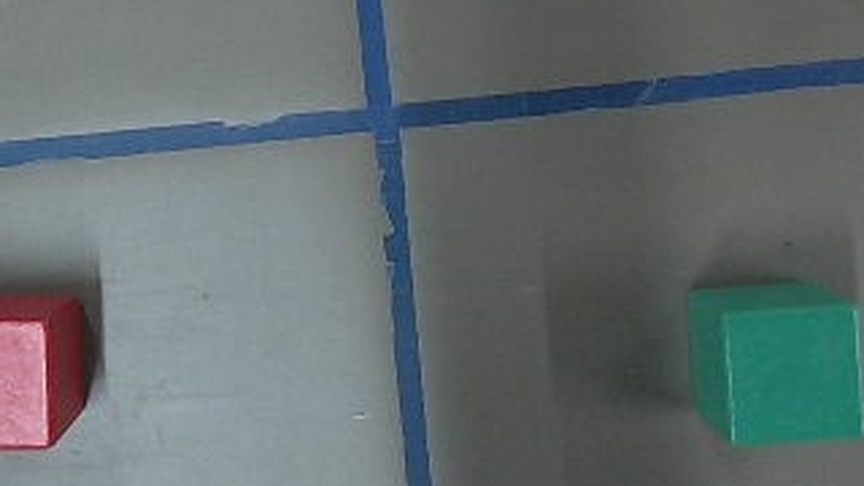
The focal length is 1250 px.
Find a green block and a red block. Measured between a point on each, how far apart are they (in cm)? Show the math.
Green block: pixel (776, 363), depth ≈ 44.5 cm
Red block: pixel (4, 355), depth ≈ 45.4 cm
Offset across the image ≈ 27.6 cm
Depth offset = 45.4 - 44.5 = 0.9 cm
Distance = √(offset across the image² + depth offset²) = √(27.6² + 0.9²) = 27.6 cm
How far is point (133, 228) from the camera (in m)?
0.500
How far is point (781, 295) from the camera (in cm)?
46.3
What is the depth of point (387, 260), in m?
0.497
